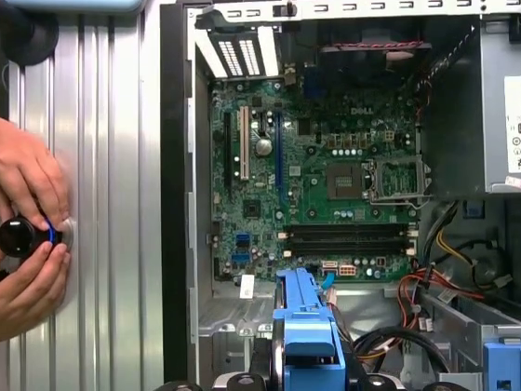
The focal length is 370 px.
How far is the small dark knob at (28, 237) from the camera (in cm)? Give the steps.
Physical span: about 4.3 cm
Endpoints: (20, 216), (34, 251)
Span in pixels = sqrt((34 - 20)^2 + (251 - 216)^2) = 38 px
Depth = focal length * physical span / span in pixels = 370 * 4.3 / 38 = 41.9 cm
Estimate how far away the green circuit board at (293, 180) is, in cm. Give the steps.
Physical span: about 24.8 cm
Endpoints: (211, 180), (420, 182)
Span in pixels = sqrt((420 - 211)^2 + (182 - 180)^2) = 209 px
Depth = focal length * physical span / span in pixels = 370 * 24.8 / 209 = 43.9 cm
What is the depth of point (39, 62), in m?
0.476
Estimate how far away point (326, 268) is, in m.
0.434
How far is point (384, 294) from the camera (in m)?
0.441
